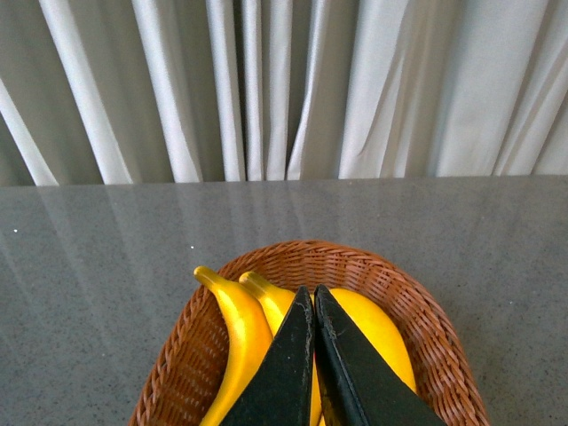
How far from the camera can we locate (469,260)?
46.8 cm

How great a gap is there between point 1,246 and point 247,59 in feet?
1.52

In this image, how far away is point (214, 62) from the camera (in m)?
0.56

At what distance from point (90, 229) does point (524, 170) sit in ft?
2.53

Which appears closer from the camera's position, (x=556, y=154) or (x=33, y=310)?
(x=33, y=310)

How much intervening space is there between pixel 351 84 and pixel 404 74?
8.1cm

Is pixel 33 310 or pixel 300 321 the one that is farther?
pixel 33 310

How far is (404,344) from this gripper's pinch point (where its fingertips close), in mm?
243

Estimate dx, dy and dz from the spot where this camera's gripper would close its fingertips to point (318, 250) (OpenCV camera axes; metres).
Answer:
(0.030, 0.015, 0.293)

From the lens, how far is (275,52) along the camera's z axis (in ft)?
1.77

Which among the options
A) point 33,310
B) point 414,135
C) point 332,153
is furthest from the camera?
point 332,153

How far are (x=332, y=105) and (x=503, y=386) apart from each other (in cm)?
46.7

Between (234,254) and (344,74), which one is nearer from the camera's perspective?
(234,254)

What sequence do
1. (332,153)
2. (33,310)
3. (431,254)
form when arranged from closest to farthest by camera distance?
(33,310), (431,254), (332,153)

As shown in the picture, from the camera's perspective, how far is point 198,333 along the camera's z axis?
321 millimetres

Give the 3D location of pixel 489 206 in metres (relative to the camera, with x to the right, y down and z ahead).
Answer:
(0.340, -0.018, 0.580)

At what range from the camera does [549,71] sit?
0.54 meters

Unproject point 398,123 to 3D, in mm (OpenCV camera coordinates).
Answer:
(196, -159, 600)

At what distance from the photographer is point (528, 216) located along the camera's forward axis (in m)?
0.55

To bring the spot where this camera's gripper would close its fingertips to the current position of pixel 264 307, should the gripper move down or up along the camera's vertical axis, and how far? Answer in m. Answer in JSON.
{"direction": "down", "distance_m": 0.059}

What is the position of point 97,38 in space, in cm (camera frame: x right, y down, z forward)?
(-29.1, -27.9, 54.6)

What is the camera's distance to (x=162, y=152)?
682 mm

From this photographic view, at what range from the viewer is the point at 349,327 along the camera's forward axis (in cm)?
8.0

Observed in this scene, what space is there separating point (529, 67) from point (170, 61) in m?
0.56

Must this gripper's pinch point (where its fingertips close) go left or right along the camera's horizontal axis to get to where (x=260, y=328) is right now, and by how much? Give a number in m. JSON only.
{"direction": "left", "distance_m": 0.028}

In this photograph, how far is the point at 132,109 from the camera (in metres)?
0.63
